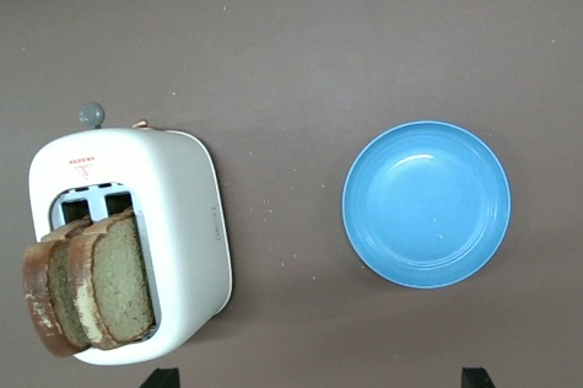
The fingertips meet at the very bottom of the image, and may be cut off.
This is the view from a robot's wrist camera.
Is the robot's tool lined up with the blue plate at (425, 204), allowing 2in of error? nope
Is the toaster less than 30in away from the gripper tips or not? yep
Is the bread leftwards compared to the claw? yep
